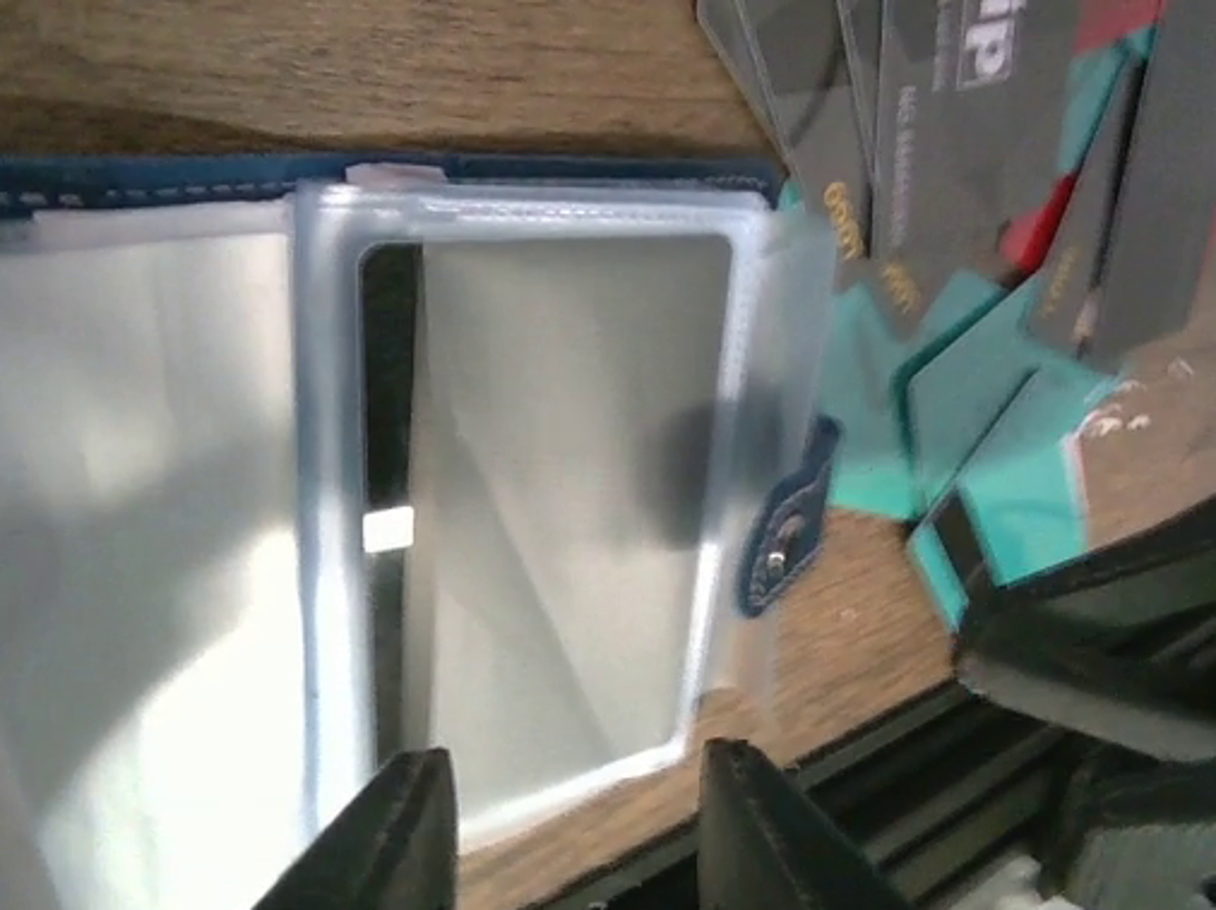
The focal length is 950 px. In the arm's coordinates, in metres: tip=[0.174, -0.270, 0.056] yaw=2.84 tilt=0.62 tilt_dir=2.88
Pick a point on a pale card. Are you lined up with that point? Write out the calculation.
Pale card: at (565, 500)
Going straight down, the gripper lands at: (404, 626)
Gap right in the image ≈ 0.025 m
Gap up in the image ≈ 0.011 m
Image right, in the arm's axes = (cos(yaw), sin(yaw)) = (cos(2.84), sin(2.84)) = (-0.955, 0.297)
Image up, in the arm's axes = (-sin(yaw), cos(yaw)) = (-0.297, -0.955)
Move = gap right × image right + gap up × image up = 0.025 × (-0.955, 0.297) + 0.011 × (-0.297, -0.955) = (-0.027, -0.003) m
Target = tip + move = (0.174, -0.270) + (-0.027, -0.003) = (0.147, -0.273) m
Distance to move = √((-0.027)² + (-0.003)²) = 0.027 m
Lined up (within 0.02 m)? 0.027 ≥ 0.02, so no
